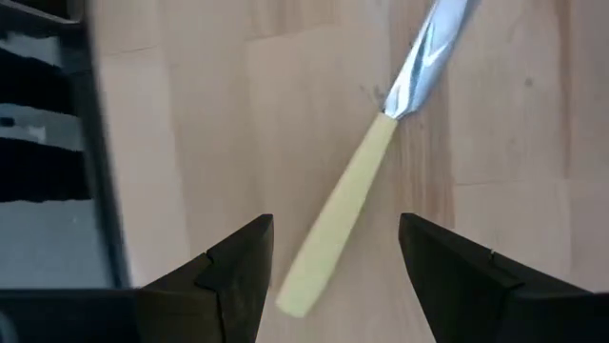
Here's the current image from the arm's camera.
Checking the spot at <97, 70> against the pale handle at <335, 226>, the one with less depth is the pale handle at <335, 226>.
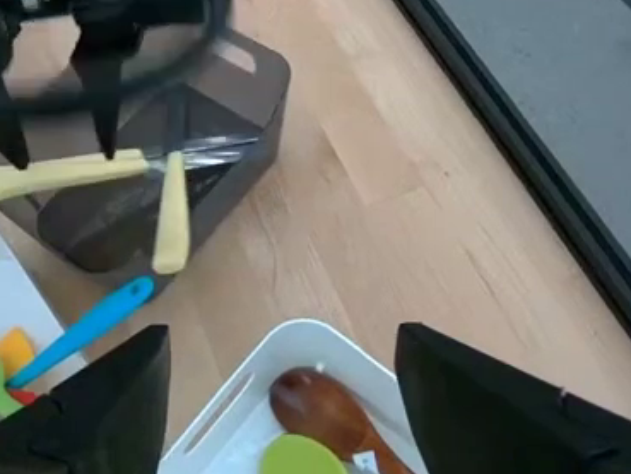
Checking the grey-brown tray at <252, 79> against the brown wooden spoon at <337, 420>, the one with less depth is the brown wooden spoon.
